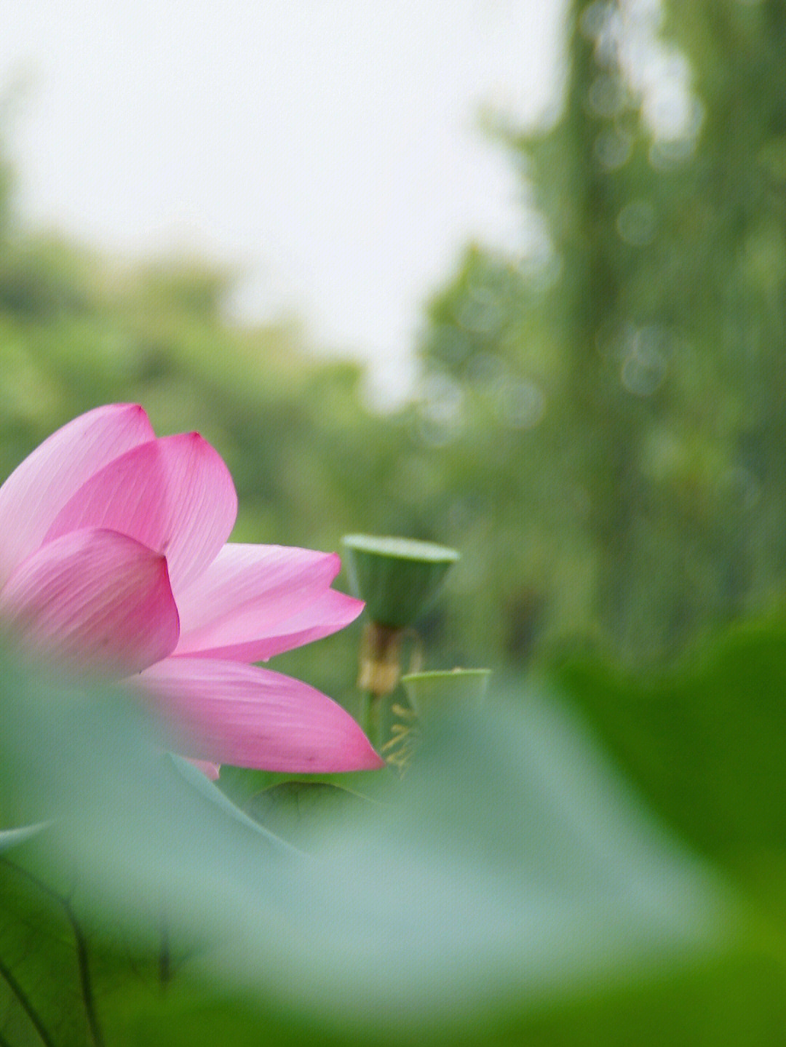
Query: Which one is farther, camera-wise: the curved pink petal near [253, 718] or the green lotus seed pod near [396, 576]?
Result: green lotus seed pod
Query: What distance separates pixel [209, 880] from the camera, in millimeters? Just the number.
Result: 481
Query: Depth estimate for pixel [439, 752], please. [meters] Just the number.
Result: 0.438
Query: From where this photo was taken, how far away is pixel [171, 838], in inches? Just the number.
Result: 19.7
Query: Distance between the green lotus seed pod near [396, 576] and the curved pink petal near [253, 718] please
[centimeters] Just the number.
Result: 21.4
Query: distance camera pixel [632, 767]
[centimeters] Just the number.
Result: 45.6
